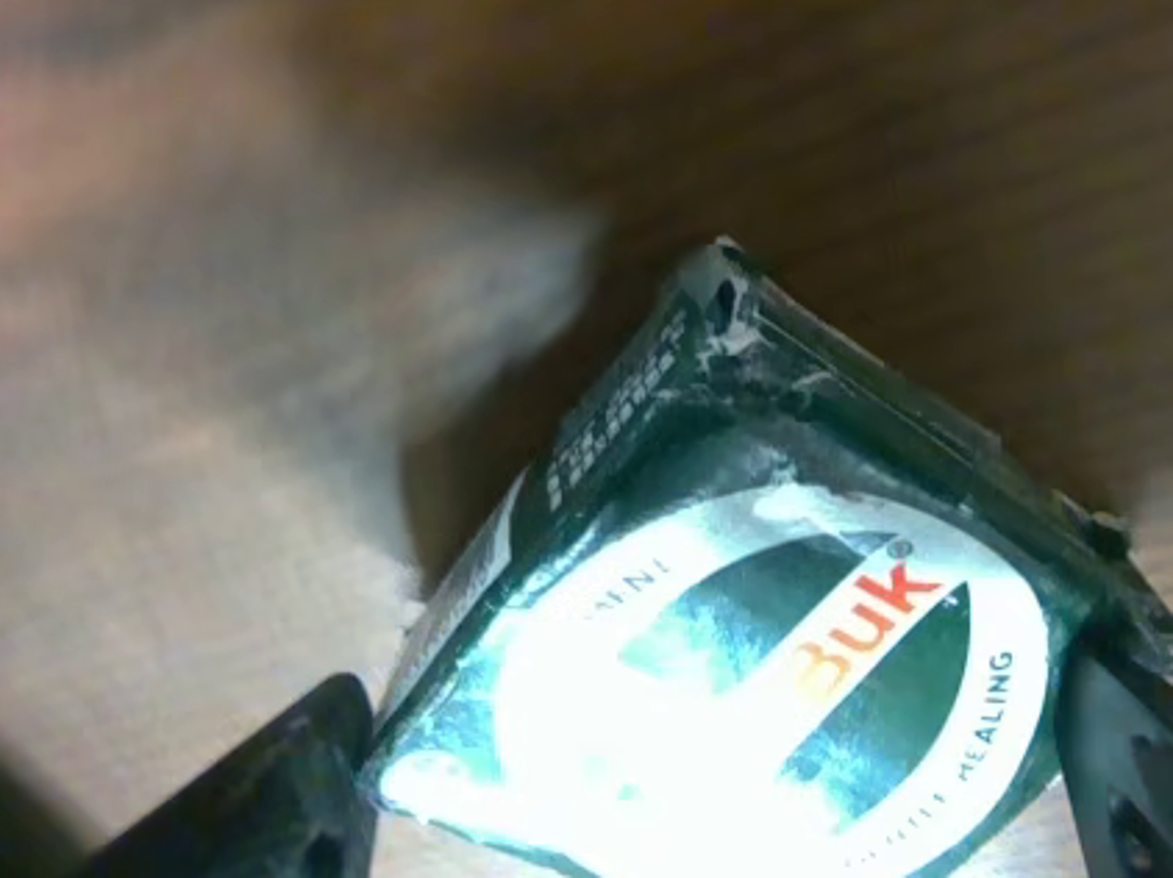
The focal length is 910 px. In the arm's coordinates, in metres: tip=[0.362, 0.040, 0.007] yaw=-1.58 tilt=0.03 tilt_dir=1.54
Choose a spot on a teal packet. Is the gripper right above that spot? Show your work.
Teal packet: at (771, 593)
Spot straight below the gripper: (696, 738)
Offset right in the picture ~ 0.007 m
Offset up in the picture ~ 0.023 m
Picture right, in the arm's axes = (cos(yaw), sin(yaw)) = (cos(-1.58), sin(-1.58)) = (-0.009, -1.000)
Picture up, in the arm's axes = (-sin(yaw), cos(yaw)) = (1.000, -0.009)
Move = offset right * picture right + offset up * picture up = 0.007 * (-0.009, -1.000) + 0.023 * (1.000, -0.009) = (0.023, -0.007) m
Target = tip + move = (0.362, 0.040) + (0.023, -0.007) = (0.385, 0.033) m
Distance to move = sqrt(0.023**2 + (-0.007)**2) = 0.024 m
Lined up (within 0.02 m)? 0.024 >= 0.02, so no
